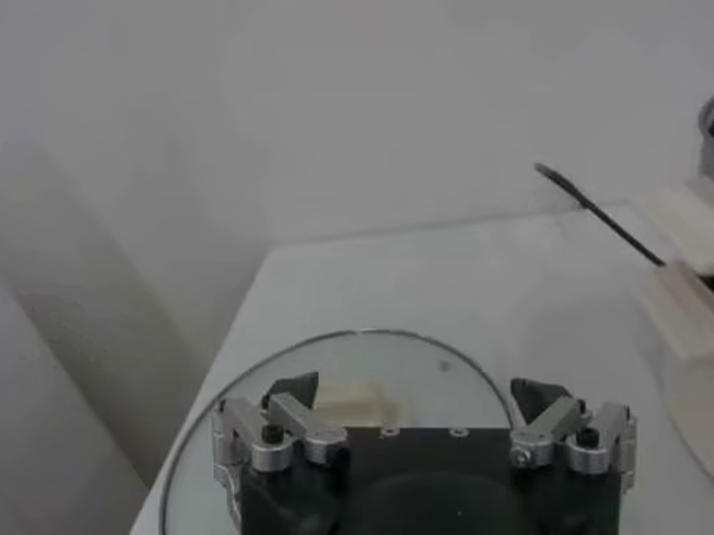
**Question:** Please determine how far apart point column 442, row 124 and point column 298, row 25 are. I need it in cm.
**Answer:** Somewhere around 20.4cm.

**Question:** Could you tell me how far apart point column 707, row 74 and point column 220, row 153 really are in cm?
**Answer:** I get 60.5cm.

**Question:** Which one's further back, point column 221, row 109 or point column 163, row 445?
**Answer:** I'd go with point column 163, row 445.

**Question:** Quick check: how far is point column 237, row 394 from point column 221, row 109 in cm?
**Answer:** The distance is about 35.5cm.

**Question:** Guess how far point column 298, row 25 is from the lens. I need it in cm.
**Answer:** Approximately 54.8cm.

